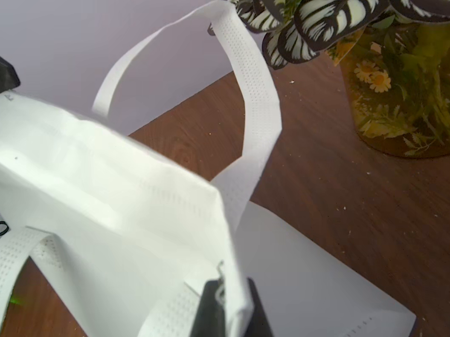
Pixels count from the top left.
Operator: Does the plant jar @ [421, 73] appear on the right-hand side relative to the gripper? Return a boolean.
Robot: true
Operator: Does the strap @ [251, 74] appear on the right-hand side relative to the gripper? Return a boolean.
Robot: true
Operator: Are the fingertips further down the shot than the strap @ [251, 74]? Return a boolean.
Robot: True.
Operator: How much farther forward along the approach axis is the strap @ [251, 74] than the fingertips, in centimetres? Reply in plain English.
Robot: Ignoring sideways offset, the strap @ [251, 74] is ahead of the fingertips along the approach axis by 10.8 centimetres.
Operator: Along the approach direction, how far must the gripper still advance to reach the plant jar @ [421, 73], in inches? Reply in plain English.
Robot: The remaining forward travel before the fingers are even with the plant jar @ [421, 73] is 8.0 inches.
